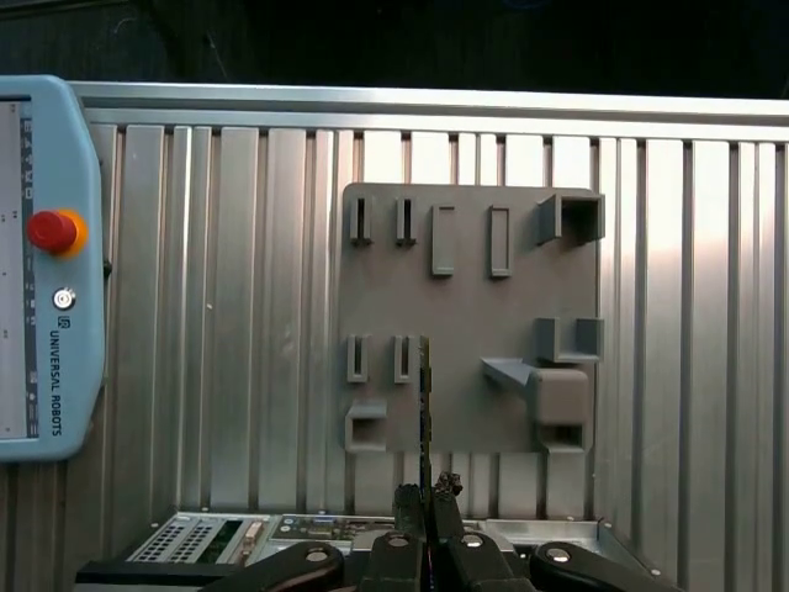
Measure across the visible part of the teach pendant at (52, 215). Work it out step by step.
True size ≈ 28.9 cm
Edge pixels: (52, 77), (52, 459)
Apparent size = 459 - 77 = 382 px
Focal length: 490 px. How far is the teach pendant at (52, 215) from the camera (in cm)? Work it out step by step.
Depth = focal length × true size / apparent size = 490 × 28.9 / 382 = 37.1 cm
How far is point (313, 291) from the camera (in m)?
0.401
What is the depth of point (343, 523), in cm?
37.2
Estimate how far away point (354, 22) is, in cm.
121.7
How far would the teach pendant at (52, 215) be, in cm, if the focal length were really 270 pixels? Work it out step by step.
Depth = focal length × true size / apparent size = 270 × 28.9 / 382 = 20.4 cm
